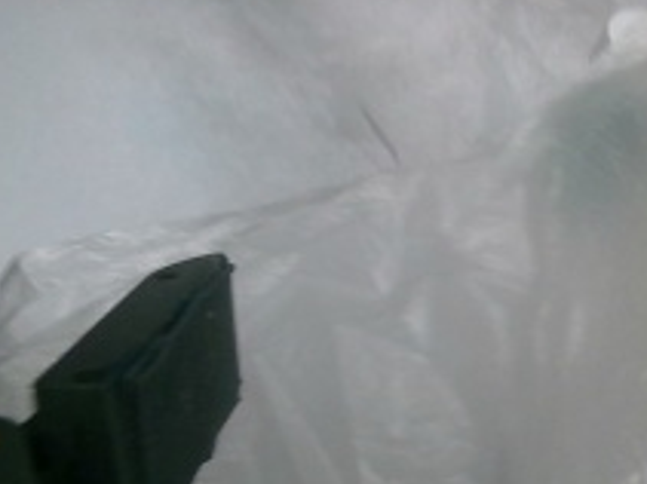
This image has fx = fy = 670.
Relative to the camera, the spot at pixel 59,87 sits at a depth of twenty-three centimetres.
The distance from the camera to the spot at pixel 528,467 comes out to seventeen centimetres.
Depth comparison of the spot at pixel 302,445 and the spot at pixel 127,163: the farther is the spot at pixel 127,163.
